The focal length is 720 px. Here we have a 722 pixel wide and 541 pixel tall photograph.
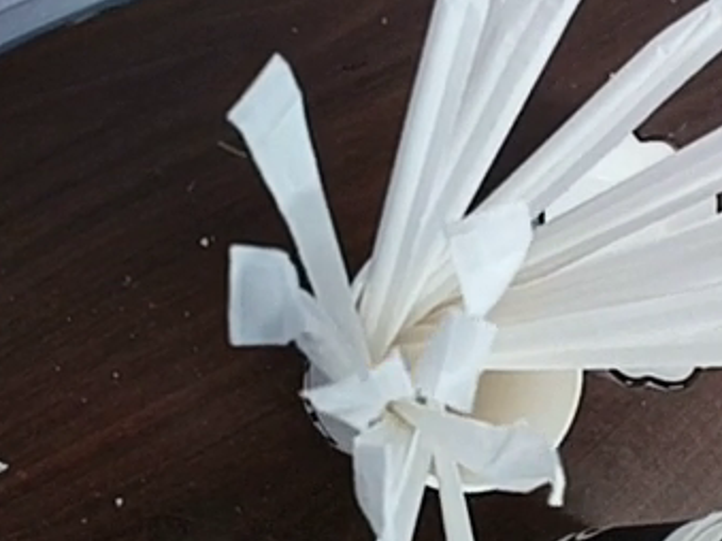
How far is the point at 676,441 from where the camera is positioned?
1.233 feet

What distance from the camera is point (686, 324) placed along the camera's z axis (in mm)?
189

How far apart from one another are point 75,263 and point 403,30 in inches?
8.62

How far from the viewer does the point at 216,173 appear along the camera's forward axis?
0.335m

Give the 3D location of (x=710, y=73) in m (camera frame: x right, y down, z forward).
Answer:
(0.254, -0.142, 0.466)

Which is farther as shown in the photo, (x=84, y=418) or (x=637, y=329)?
(x=84, y=418)

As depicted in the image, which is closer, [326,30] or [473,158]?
[473,158]

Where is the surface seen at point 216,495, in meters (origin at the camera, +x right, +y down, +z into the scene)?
(-0.063, 0.098, 0.298)

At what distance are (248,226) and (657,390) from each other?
0.242 metres

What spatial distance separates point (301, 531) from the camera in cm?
30.4

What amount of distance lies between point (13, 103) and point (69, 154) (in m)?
0.040

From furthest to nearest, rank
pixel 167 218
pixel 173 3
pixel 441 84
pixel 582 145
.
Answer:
1. pixel 173 3
2. pixel 167 218
3. pixel 582 145
4. pixel 441 84

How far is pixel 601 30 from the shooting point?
0.441 m

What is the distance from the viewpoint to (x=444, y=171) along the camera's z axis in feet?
0.610

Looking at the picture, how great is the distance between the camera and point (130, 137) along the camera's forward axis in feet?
1.071

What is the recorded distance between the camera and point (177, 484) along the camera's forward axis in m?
0.294

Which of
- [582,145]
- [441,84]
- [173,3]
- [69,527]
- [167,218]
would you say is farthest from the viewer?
[173,3]

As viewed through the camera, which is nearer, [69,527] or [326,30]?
[69,527]

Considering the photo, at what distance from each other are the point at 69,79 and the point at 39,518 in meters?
0.206

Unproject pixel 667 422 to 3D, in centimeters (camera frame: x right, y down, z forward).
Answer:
(17.4, 8.7, 37.7)

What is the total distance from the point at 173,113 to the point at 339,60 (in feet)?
0.311

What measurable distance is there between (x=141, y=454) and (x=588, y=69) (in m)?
0.343

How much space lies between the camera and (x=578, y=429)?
1.177ft
